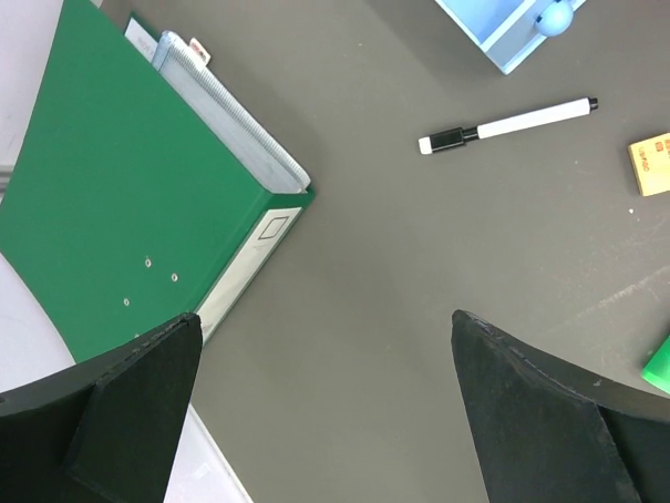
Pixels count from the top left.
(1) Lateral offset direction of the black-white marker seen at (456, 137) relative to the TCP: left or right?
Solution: right
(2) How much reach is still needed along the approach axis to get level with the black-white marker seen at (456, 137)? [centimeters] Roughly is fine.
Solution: about 19 cm
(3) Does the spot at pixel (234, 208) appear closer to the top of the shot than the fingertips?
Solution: yes
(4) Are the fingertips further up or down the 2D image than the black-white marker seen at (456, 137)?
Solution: down
